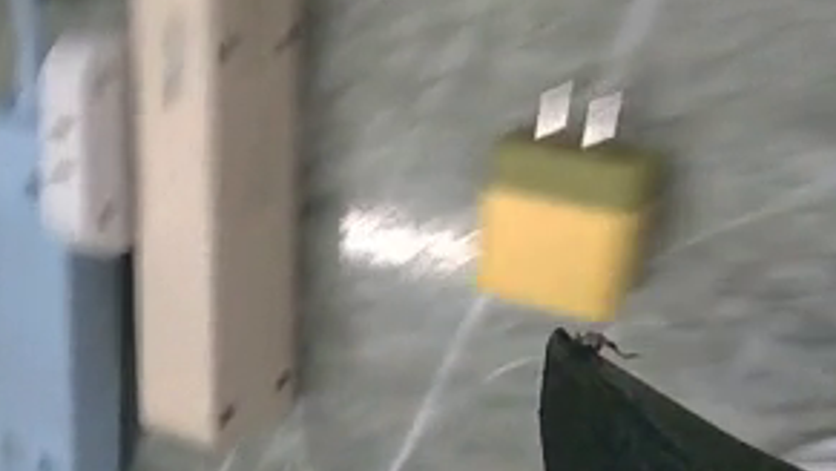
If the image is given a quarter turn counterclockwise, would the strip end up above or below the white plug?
above

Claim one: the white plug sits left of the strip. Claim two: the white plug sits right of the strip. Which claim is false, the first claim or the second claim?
the second claim

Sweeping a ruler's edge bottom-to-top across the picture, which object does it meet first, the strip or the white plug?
the white plug

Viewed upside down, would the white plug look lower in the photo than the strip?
no

